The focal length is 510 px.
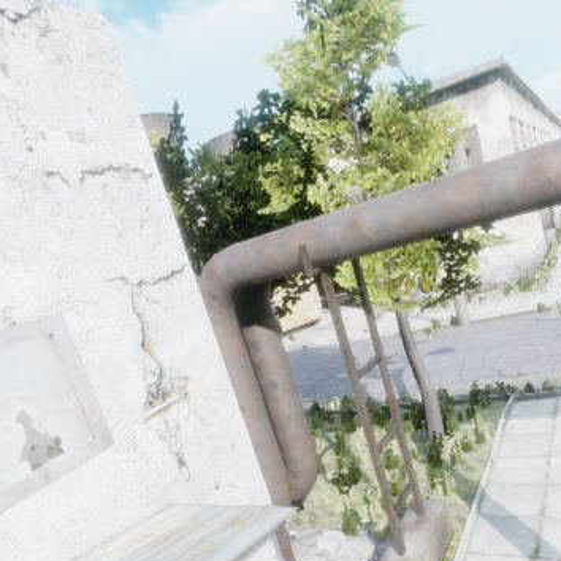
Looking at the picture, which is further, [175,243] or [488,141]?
[488,141]

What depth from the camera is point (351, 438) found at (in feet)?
41.7

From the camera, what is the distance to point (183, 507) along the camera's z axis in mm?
4848

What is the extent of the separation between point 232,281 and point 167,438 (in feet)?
7.70

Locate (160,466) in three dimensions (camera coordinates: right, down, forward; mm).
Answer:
(-1244, 1962, 5101)

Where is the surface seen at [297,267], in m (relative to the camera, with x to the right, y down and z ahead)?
(0.22, -0.12, 6.35)

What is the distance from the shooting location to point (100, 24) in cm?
599

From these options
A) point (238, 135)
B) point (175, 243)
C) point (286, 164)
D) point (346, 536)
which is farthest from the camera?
point (238, 135)

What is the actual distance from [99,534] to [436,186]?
4693mm

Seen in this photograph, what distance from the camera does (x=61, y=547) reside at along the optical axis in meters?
4.05

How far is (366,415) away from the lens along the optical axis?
6507 mm

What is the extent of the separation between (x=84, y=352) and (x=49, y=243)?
1019mm

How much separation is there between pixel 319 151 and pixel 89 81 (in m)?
6.60

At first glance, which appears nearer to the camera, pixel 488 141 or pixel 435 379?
pixel 435 379

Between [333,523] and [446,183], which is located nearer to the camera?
[446,183]

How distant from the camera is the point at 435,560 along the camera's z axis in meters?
6.81

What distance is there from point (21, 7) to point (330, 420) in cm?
1167

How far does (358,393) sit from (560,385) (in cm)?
827

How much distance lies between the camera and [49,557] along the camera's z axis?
3.96 m

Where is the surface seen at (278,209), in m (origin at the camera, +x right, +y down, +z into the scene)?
(-0.02, -1.44, 11.56)

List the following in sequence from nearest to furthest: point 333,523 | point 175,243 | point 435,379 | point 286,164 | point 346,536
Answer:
1. point 175,243
2. point 346,536
3. point 333,523
4. point 286,164
5. point 435,379

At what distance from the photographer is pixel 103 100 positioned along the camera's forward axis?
18.9ft

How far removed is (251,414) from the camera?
7.25 m
